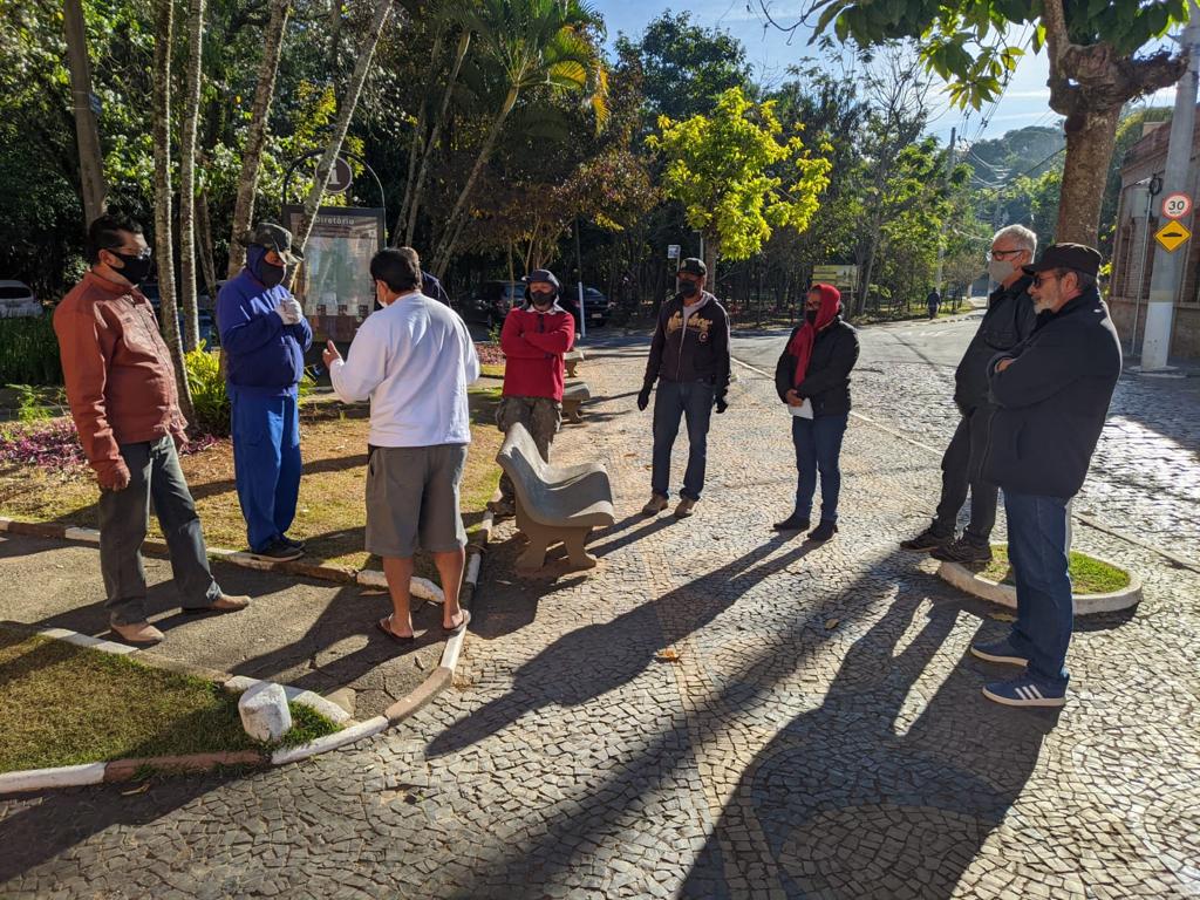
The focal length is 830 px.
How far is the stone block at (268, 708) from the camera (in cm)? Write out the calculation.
Opposite edges: (264, 681), (264, 743)
Actual span ≈ 24.5 cm
Span in the image = 743 − 681 = 62 px
Distance = focal length × actual span ÷ span in the image = 830 × 24.5 ÷ 62 = 328.0 cm
